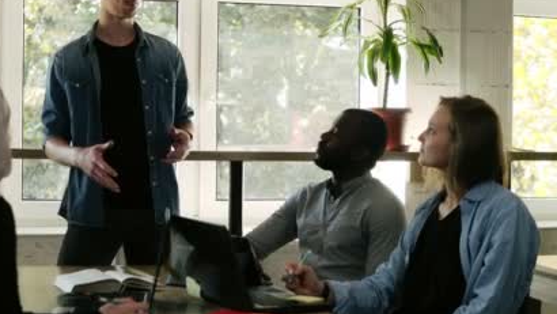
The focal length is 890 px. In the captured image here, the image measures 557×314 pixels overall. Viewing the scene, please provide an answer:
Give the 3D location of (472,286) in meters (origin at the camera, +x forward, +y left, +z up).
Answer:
(2.07, -0.45, -0.30)

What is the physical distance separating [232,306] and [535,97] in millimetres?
2991

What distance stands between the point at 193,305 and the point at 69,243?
0.81 metres

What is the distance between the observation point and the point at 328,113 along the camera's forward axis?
418cm

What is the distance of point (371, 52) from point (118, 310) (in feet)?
7.47

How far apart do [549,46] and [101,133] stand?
2.67 m

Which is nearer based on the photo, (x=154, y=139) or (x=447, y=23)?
(x=154, y=139)

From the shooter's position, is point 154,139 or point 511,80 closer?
point 154,139

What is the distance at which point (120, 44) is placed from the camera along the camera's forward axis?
282 cm

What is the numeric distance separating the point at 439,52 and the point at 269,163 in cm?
91

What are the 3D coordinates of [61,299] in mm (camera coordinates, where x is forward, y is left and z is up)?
(2068, 510, -336)

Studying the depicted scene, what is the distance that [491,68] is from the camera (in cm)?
418

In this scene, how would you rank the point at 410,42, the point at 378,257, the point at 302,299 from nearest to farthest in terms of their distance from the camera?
the point at 302,299, the point at 378,257, the point at 410,42

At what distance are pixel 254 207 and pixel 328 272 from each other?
1.59 metres

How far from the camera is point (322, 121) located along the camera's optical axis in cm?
417

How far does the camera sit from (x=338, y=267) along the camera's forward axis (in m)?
2.52

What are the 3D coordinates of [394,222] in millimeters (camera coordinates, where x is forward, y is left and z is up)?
(2476, -322, -181)

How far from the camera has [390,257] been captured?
2.38 meters

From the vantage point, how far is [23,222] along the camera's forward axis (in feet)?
12.7

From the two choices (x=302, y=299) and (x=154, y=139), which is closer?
(x=302, y=299)

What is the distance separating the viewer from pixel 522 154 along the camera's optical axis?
11.5ft

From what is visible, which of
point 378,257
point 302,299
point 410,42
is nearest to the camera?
point 302,299

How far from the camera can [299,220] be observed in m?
2.69
